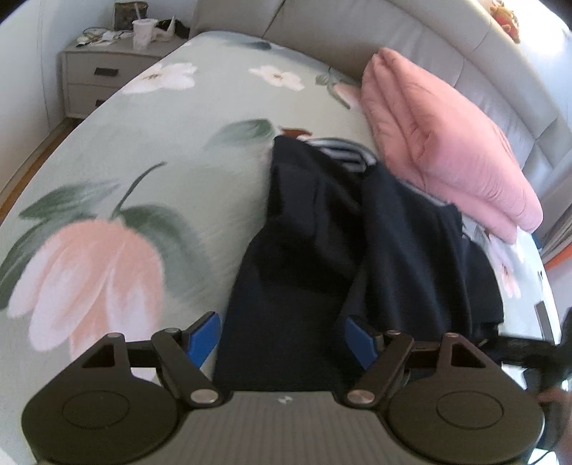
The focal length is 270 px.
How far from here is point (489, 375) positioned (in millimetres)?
53

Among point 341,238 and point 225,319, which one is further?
point 341,238

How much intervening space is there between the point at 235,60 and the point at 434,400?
0.733m

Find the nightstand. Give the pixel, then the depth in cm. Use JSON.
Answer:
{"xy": [97, 74], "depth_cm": 63.5}

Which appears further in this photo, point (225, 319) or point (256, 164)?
point (256, 164)

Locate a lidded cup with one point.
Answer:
(142, 32)

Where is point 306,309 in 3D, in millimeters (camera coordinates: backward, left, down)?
(-265, -23, 63)

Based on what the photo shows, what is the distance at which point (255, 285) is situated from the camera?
0.247 metres

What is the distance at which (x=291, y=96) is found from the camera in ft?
1.741

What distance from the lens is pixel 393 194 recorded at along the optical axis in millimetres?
350

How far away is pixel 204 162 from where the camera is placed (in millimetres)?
323

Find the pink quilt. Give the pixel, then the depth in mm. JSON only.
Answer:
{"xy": [446, 142], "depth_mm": 414}

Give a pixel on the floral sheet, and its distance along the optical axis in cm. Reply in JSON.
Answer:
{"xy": [142, 178], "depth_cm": 27.4}

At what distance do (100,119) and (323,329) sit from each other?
427 millimetres

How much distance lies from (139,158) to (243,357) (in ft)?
0.871

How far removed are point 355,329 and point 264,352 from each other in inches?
5.10

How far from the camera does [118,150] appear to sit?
0.922ft

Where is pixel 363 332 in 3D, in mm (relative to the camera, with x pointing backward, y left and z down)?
(-107, -34, 37)

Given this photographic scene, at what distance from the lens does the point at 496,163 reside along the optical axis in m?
0.447

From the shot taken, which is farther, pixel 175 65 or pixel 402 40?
pixel 402 40

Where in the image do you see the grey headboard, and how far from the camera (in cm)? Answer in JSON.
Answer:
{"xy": [357, 29], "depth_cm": 61.0}

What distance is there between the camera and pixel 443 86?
56.1 centimetres

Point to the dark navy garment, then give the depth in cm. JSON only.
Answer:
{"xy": [342, 229], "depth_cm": 31.9}
